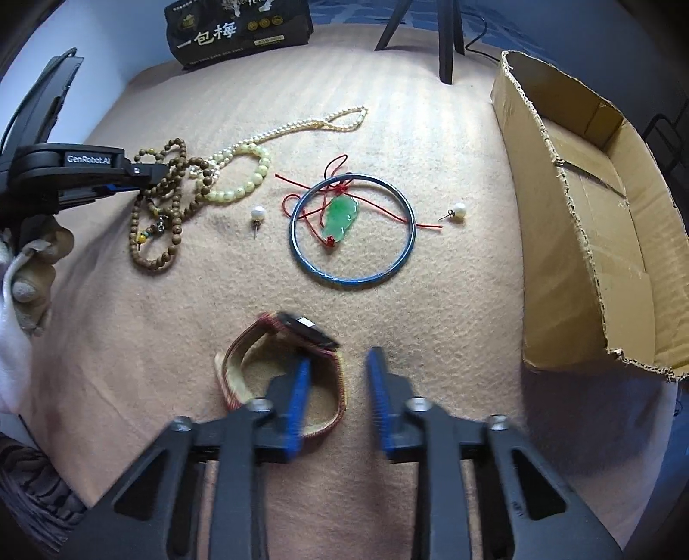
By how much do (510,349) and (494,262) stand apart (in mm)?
49

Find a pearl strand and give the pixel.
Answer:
(309, 123)

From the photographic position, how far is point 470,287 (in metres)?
0.126

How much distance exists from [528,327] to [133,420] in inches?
9.44

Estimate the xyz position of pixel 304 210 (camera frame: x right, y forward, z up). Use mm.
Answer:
(-20, 150, 44)

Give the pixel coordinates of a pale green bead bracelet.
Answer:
(240, 181)

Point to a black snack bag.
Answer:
[239,30]

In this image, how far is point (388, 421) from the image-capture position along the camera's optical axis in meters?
0.073

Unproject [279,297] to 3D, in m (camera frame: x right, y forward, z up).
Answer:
(-0.031, 0.135, -0.006)

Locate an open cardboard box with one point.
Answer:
(602,224)

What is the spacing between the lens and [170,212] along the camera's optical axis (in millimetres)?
161

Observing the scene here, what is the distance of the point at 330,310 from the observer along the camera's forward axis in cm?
13.0

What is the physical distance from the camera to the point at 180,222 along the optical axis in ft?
0.520

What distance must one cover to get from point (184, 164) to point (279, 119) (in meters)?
0.088

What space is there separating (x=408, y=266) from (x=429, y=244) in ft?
0.060

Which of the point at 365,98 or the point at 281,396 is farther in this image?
the point at 365,98

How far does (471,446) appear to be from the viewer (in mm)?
63

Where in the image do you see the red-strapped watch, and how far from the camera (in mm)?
(300, 331), 117 mm

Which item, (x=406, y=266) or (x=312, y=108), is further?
(x=312, y=108)

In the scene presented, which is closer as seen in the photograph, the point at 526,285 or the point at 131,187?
the point at 526,285

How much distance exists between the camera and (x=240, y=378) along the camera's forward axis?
120 mm

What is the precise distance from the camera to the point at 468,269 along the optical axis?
0.424 feet

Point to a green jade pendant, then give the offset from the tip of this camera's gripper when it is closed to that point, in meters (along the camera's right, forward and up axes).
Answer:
(339, 214), offset (-0.001, 0.016, 0.076)
